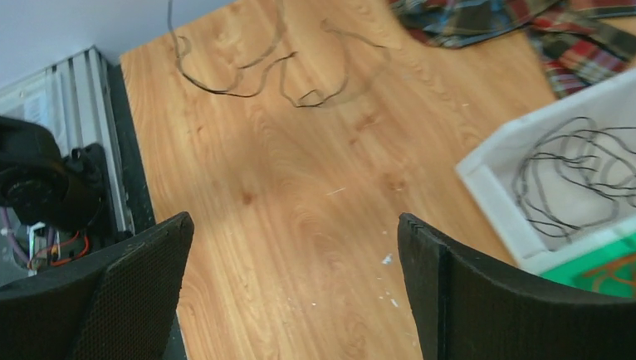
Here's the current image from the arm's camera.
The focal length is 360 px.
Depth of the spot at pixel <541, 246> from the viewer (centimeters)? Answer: Around 30.3 cm.
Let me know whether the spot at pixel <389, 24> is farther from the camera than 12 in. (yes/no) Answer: yes
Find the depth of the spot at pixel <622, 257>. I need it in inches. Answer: Depth: 10.6 in.
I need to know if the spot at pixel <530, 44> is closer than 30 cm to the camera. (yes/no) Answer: no
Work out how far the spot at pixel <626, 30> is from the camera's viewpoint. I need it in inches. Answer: 16.8 in.
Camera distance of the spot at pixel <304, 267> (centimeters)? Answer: 37.6 cm.
